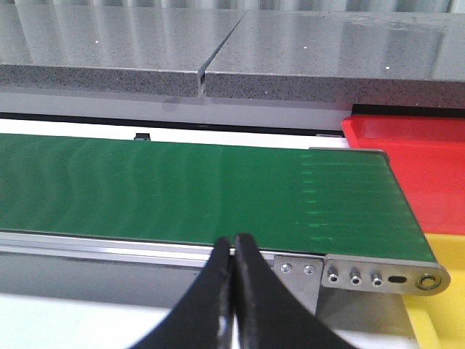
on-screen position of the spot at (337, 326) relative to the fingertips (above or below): below
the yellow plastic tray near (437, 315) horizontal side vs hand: right
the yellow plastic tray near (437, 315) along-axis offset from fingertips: 13 centimeters
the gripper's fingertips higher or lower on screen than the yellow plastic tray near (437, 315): higher
